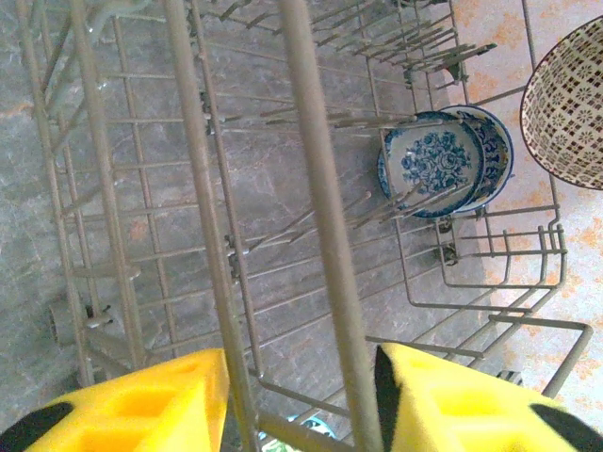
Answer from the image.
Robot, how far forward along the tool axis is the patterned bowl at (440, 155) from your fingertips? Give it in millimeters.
Approximately 370 millimeters.

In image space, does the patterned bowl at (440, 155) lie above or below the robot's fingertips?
In the shot, the patterned bowl at (440, 155) is above the robot's fingertips.

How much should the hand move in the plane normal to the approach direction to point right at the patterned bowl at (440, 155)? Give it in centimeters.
It's 16.6 centimeters right and 4.4 centimeters down in the gripper's frame.

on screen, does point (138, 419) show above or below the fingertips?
Point (138, 419) appears below the fingertips in the picture.

